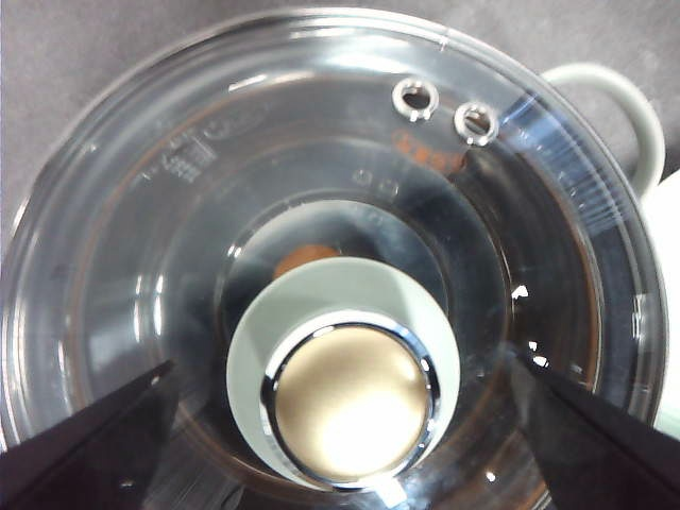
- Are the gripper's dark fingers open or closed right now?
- Open, with fingers apart
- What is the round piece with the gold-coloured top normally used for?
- It is used for gripping and lifting the lid.
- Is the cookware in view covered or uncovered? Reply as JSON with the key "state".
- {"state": "covered"}
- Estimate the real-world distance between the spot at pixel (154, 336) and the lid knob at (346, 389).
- 14.9 cm
